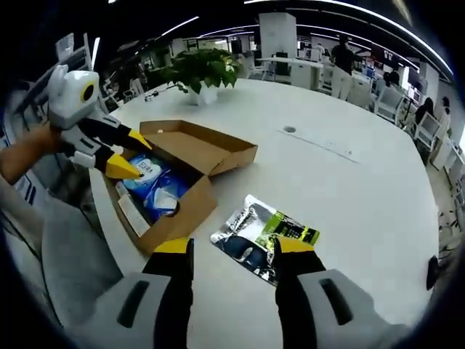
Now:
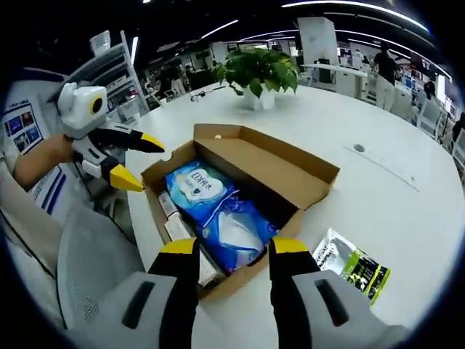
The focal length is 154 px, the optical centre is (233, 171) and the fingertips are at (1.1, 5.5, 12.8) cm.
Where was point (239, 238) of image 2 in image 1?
[168, 203]
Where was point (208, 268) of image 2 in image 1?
[145, 225]
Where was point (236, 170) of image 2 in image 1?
[168, 155]
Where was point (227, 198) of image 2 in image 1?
[161, 177]
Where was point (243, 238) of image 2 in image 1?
[170, 203]
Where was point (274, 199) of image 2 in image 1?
[193, 172]
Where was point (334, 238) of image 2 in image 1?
[253, 204]
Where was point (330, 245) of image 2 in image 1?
[249, 209]
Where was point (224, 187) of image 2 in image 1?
[161, 169]
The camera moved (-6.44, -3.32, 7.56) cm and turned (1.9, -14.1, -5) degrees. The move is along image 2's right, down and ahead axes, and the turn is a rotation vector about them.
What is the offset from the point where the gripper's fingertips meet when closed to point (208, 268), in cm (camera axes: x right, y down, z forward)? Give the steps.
Match in image 1: (145, 225)
Lens distortion: too large to triangulate
Depth by eye: about 15.8 cm
Right of the camera: about -3.1 cm
Down from the camera: about 11.8 cm
From the fingertips = (right, down, depth) - fingertips = (-3.1, 11.8, 15.8) - (1.1, 5.5, 12.8) = (-4.2, 6.3, 3.0) cm
Between the fingers? no
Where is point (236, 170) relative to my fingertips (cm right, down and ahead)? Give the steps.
Match in image 1: (168, 155)
Lens distortion: too large to triangulate
Depth by eye: about 25.3 cm
Right of the camera = (x - centre x) * depth / focal length = (236 - 233) * 25.3 / 154 = 0.5 cm
Down from the camera = (y - centre y) * depth / focal length = (170 - 171) * 25.3 / 154 = -0.2 cm
From the fingertips = (right, down, depth) - fingertips = (0.5, -0.2, 25.3) - (1.1, 5.5, 12.8) = (-0.6, -5.7, 12.5) cm
Between the fingers? no
